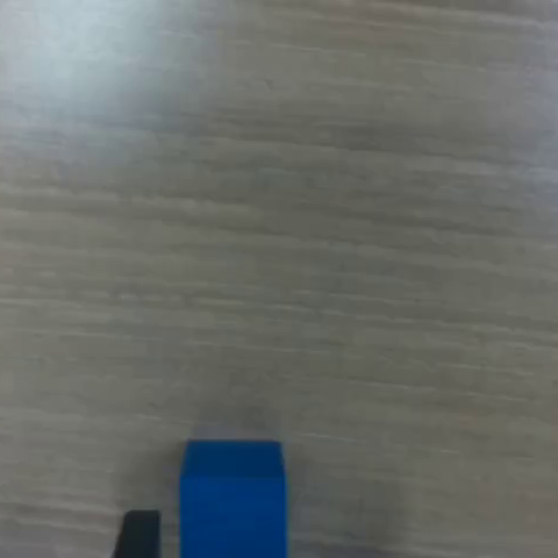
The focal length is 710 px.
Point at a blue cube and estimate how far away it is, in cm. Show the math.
Location: (234, 487)
Edge pixels: (180, 499), (286, 499)
Size in pixels = 286 - 180 = 106 px
Actual size ≈ 2.5 cm
Distance from the camera = focal length * actual size / size in pixels = 710 * 2.5 / 106 = 16.7 cm
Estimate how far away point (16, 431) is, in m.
0.193
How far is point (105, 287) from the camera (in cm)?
18.8
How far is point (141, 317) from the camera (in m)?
0.189
